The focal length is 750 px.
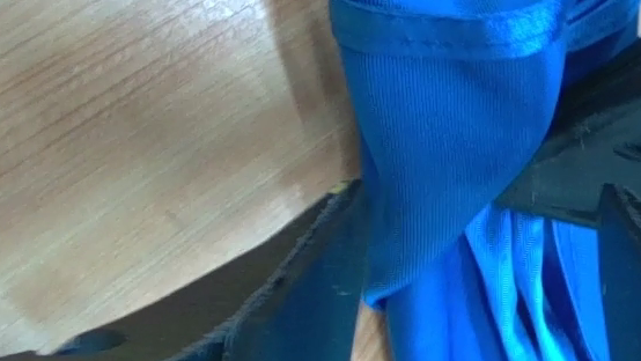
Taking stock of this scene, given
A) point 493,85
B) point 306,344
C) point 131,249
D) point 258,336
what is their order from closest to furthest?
point 258,336, point 306,344, point 493,85, point 131,249

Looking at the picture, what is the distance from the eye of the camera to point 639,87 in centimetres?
13.5

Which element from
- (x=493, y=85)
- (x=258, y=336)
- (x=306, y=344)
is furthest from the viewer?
(x=493, y=85)

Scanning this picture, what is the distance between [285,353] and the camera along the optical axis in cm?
9.5

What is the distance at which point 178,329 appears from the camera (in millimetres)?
85

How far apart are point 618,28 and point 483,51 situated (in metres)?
0.04

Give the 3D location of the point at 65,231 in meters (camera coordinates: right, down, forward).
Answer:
(-0.044, 0.009, 0.147)

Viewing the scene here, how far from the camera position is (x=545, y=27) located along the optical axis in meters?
0.13

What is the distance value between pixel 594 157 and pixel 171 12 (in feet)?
0.28

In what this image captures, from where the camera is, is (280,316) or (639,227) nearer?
(280,316)

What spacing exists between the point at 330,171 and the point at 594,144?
5.7 centimetres

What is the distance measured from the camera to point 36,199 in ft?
0.47

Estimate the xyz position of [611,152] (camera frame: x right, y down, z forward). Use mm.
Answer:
(59, -5, 146)

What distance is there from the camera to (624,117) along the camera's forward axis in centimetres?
13.8

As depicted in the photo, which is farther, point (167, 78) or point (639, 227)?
point (167, 78)

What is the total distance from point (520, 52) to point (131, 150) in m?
0.07

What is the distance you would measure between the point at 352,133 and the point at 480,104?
3.9 centimetres

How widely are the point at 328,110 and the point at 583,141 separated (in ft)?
0.18

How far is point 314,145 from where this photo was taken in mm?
164

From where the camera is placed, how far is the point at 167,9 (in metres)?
0.14

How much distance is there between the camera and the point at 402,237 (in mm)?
154

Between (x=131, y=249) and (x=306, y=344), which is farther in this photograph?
(x=131, y=249)

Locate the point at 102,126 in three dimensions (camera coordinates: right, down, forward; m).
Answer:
(-0.037, -0.010, 0.143)
